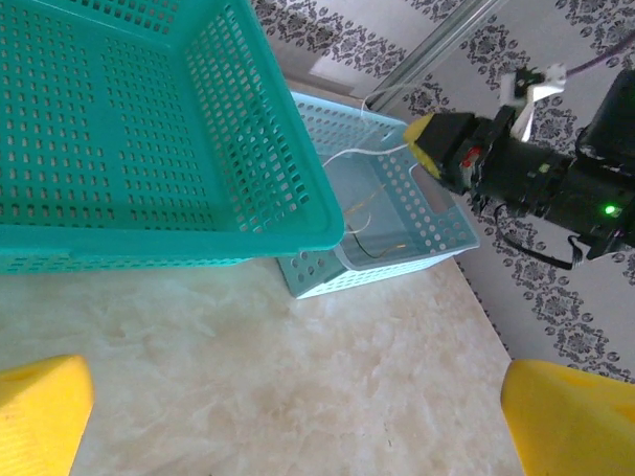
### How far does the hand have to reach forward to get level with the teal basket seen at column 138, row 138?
~30.3 centimeters

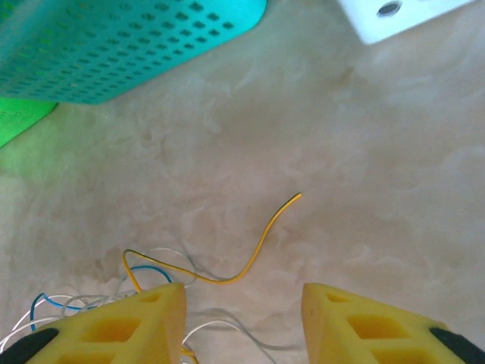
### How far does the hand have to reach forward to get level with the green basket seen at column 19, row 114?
~25.8 centimeters

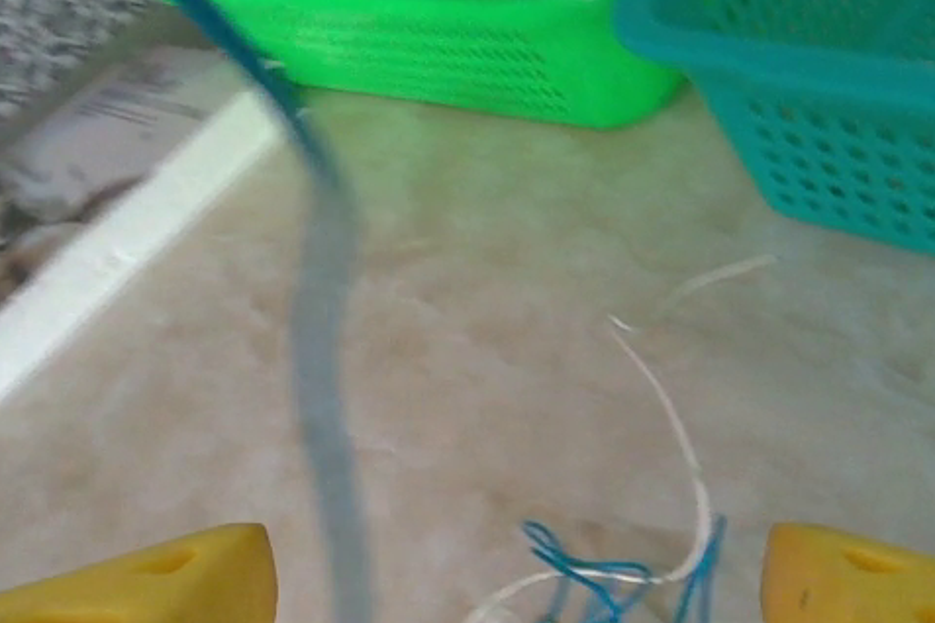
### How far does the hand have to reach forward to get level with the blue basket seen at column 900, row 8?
~30.7 centimeters

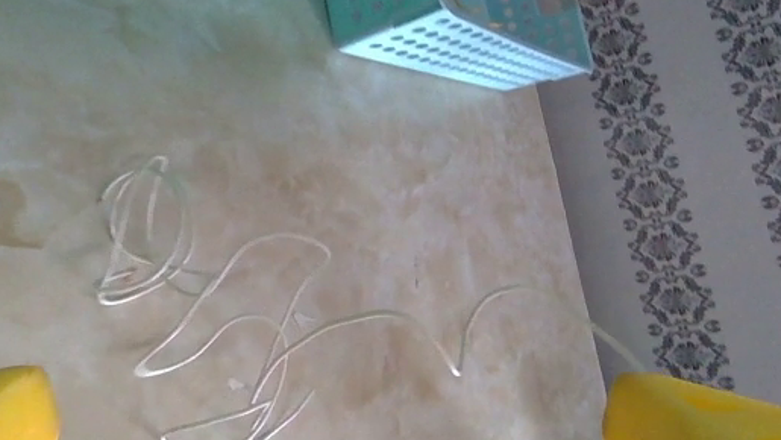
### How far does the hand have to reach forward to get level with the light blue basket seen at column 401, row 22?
~27.5 centimeters

